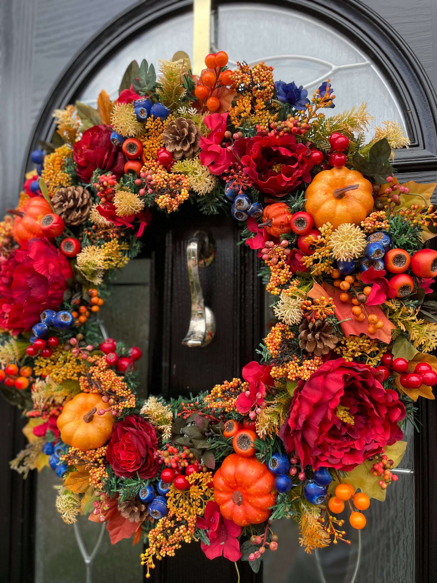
Depth-wise, of the orange pumpkin at (244,489) and the frosted glass panel at (269,45), the nearer is the orange pumpkin.
The distance separating the pine cone at (182,137) and the orange pumpkin at (244,489) is roughly 445 mm.
From the viewpoint of this photo, the orange leaf at (347,313) is 612 mm away.
The distance from the orange leaf at (347,313) to the frosted glass panel at (269,45) is 453 mm.
The distance of the point at (278,109) from the point at (383,2) is about 243 mm.
Along the camera's viewing axis, the pine cone at (182,137) is 682 mm out.
By my estimate, the point at (20,320) is 723 mm from the camera.
